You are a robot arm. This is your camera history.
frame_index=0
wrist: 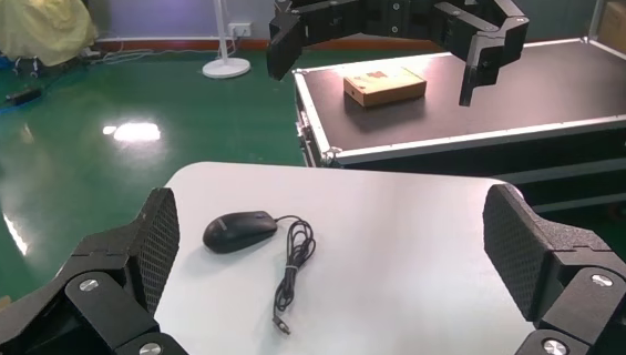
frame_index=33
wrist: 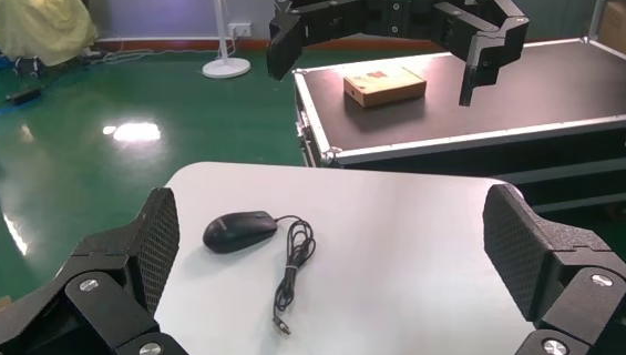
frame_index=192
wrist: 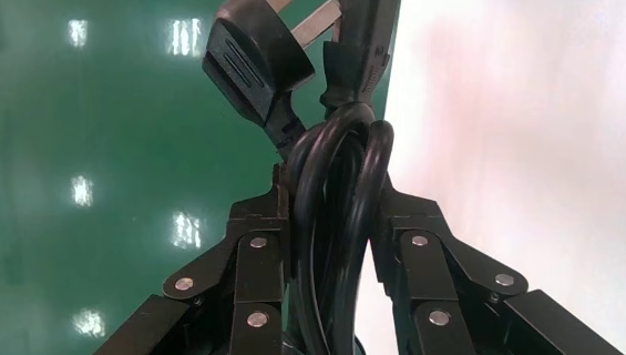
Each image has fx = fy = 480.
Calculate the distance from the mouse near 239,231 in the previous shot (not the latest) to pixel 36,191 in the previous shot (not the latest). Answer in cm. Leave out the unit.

205.0

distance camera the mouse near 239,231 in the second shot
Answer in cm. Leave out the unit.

68.6

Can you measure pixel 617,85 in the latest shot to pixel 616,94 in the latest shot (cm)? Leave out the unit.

0.9

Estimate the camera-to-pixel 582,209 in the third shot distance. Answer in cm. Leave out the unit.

55.2

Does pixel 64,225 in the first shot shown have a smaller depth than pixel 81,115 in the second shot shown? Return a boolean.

true

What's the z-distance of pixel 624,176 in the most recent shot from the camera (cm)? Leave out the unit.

52.7

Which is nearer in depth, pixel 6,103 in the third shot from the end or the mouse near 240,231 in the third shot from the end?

mouse near 240,231 in the third shot from the end

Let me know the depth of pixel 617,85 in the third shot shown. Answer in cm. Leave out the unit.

51.4

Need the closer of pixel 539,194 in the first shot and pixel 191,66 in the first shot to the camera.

pixel 539,194 in the first shot

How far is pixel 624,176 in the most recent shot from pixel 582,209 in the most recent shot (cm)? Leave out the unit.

5.4

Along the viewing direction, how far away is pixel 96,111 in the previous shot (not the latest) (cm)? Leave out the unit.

301.7

